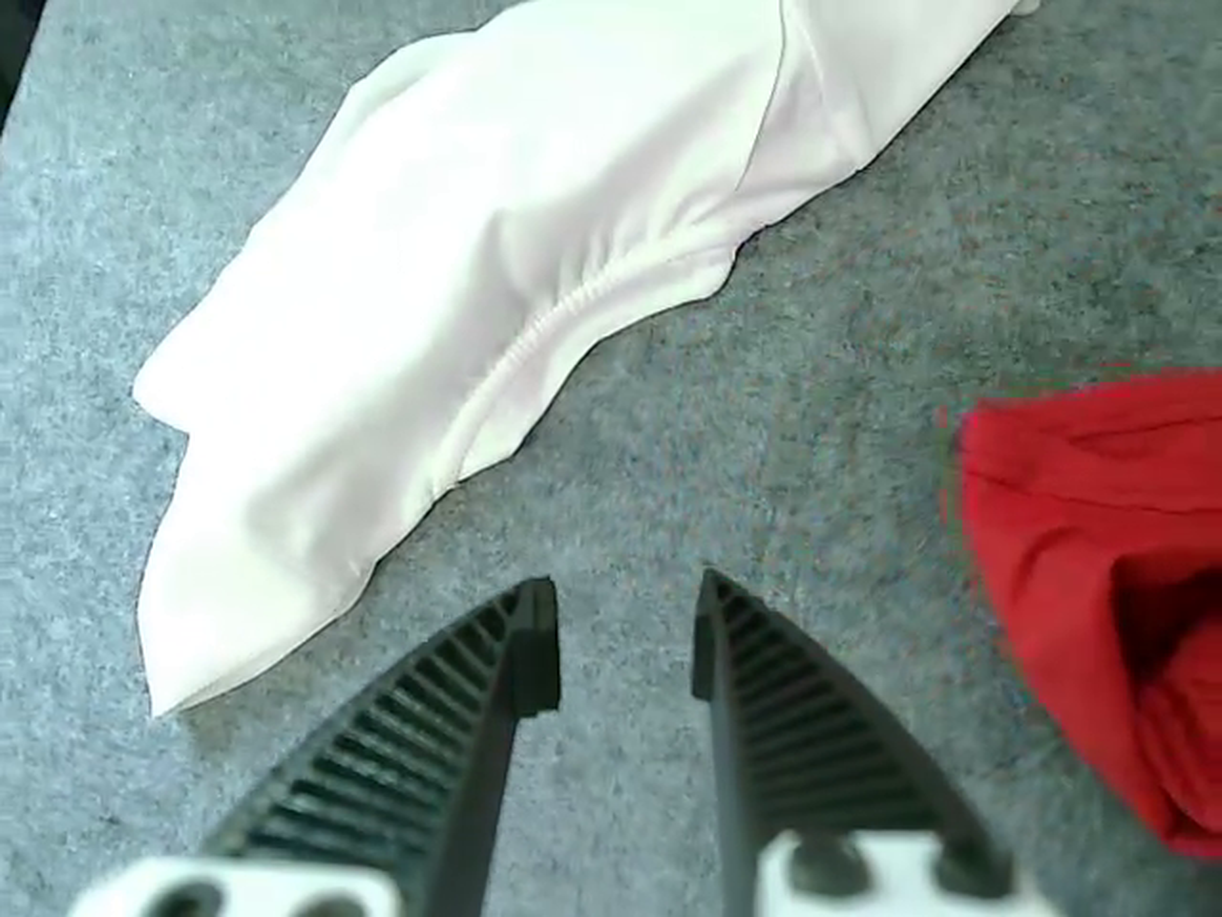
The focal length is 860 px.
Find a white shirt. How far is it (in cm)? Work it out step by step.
Position in the image: (514, 251)
Opposite edges: (358, 82), (587, 351)
Apparent size = sqrt((587 - 358)^2 + (351 - 82)^2) = 353 px
Physical size ≈ 11.9 cm
Depth = focal length * physical size / apparent size = 860 * 11.9 / 353 = 29.0 cm
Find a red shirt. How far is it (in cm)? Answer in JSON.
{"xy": [1110, 572], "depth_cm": 24.4}
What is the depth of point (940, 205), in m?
0.302
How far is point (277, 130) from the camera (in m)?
0.359
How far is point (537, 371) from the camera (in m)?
0.314
